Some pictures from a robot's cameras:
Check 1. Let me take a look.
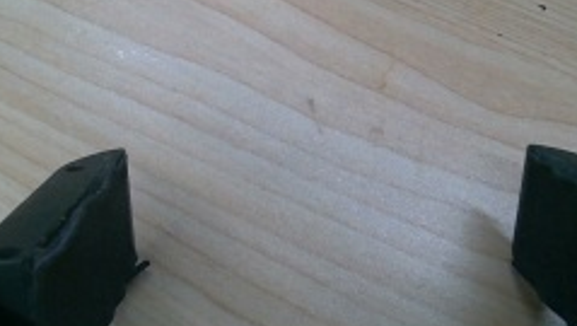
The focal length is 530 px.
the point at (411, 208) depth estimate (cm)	10.9
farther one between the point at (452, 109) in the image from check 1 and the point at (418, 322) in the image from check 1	point at (452, 109) in the image from check 1
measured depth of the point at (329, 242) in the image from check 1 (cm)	10.6
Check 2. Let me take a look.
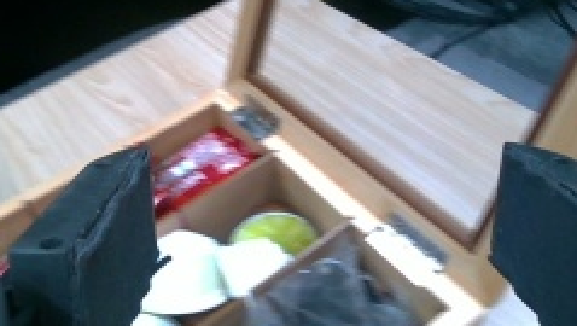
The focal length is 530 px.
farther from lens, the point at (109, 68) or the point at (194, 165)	point at (109, 68)
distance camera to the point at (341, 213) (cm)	29.0
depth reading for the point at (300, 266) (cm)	27.0
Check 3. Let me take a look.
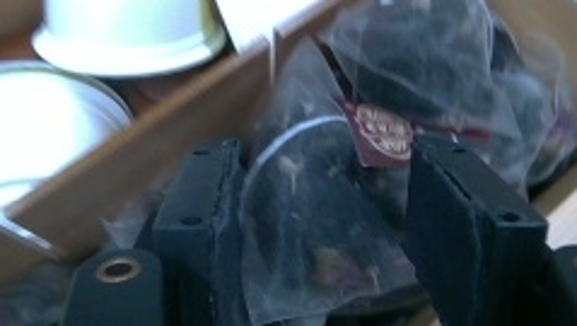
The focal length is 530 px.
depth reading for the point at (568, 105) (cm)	14.4
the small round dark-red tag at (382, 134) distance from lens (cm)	11.9
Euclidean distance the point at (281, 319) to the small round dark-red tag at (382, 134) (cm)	4.7
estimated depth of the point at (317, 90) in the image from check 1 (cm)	12.2
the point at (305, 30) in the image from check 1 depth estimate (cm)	13.1
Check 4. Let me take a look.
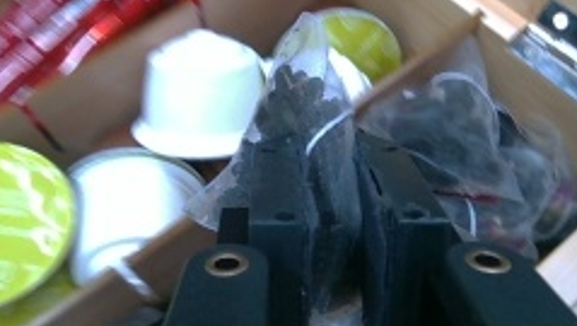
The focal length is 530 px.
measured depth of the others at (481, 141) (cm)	16.2
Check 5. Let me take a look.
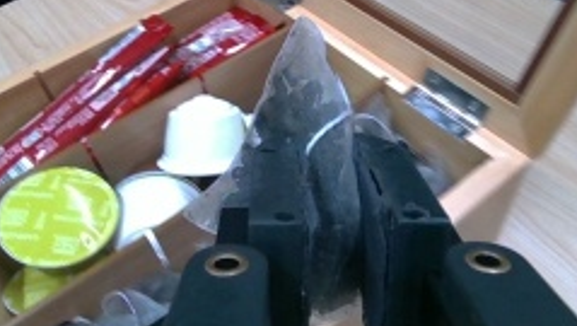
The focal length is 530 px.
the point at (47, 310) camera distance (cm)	20.8
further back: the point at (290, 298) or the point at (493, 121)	point at (493, 121)
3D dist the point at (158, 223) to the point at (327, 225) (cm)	16.7
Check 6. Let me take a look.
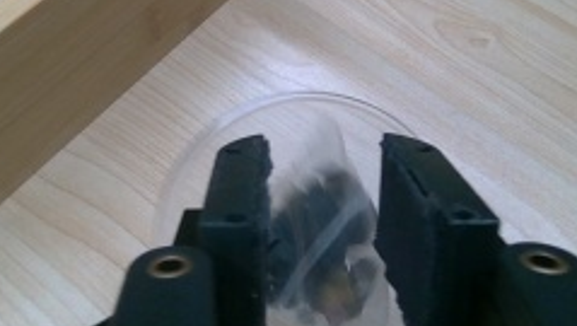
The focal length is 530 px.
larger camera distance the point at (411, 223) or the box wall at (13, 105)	box wall at (13, 105)
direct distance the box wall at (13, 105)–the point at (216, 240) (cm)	15.4
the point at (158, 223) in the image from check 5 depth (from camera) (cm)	24.3
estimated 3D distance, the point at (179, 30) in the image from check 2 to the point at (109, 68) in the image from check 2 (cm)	9.0
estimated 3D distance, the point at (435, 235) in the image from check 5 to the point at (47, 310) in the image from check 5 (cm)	18.2
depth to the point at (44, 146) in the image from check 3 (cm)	12.4
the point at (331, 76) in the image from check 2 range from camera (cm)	34.8
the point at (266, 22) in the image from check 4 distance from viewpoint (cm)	20.9
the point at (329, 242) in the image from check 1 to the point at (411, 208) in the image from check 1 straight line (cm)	1.9
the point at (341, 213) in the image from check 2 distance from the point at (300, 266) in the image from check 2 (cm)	3.9
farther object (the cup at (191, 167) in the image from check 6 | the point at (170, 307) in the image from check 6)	cup at (191, 167) in the image from check 6
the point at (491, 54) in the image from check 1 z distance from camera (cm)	12.8
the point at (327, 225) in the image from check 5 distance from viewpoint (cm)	9.0
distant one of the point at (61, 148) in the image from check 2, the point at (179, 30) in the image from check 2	point at (179, 30) in the image from check 2
